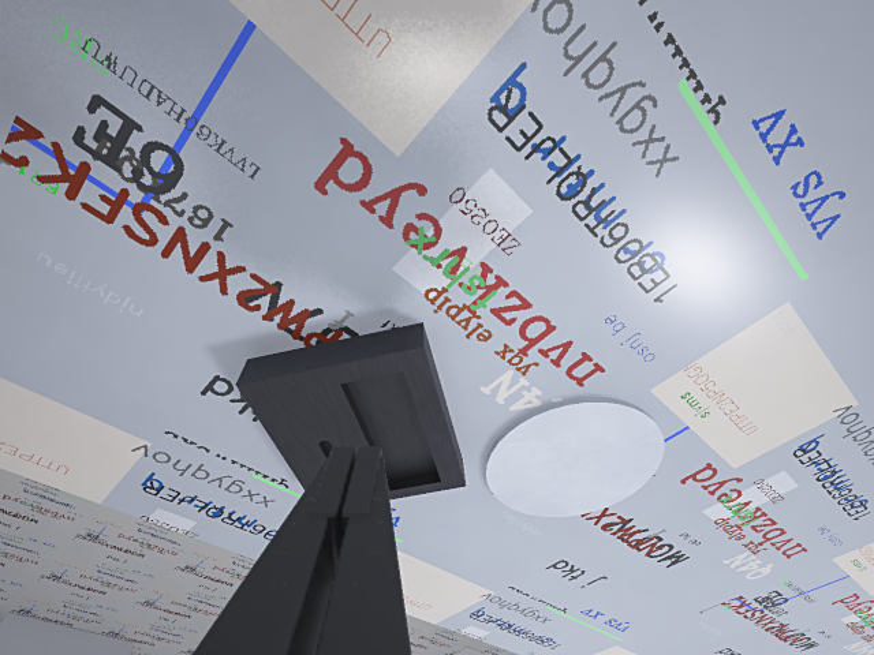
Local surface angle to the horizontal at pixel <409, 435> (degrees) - 0 degrees
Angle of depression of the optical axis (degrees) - 55 degrees
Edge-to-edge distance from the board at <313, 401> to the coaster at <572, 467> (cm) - 1.4 cm
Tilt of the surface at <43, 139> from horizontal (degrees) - 0 degrees
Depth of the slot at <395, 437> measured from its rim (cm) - 0.7 cm
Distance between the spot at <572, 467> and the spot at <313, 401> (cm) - 15.6 cm
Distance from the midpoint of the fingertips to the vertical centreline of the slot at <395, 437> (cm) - 7.8 cm
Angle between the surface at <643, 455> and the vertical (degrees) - 90 degrees
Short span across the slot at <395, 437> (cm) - 2.9 cm
